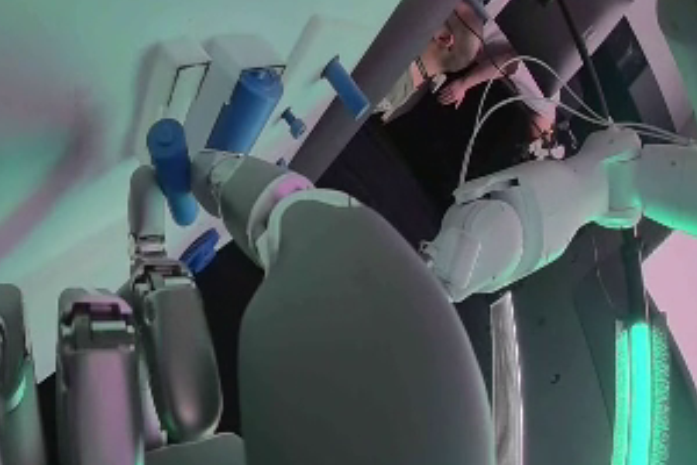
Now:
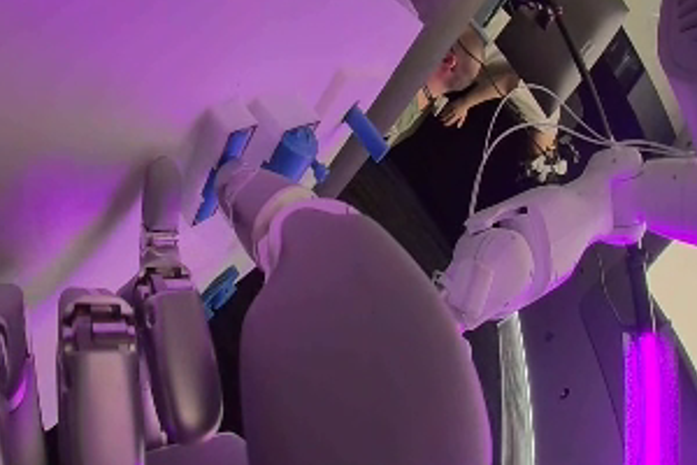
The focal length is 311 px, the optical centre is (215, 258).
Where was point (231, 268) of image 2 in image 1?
[210, 231]
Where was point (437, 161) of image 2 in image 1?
[435, 139]
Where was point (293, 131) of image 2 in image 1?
[254, 71]
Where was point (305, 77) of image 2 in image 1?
[271, 21]
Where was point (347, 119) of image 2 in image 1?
[326, 74]
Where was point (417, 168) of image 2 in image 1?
[413, 145]
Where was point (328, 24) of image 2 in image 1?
out of view
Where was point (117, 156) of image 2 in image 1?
[57, 92]
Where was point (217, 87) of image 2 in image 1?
[164, 21]
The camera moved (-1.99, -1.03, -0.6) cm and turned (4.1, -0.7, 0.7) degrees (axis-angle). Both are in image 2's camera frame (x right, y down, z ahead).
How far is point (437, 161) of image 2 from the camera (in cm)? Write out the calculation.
Match in image 1: (435, 139)
Lens distortion: too large to triangulate
Depth by eye ~ 203.4 cm
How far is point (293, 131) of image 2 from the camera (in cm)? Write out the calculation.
Match in image 1: (254, 71)
Lens distortion: too large to triangulate
Depth by eye ~ 15.0 cm
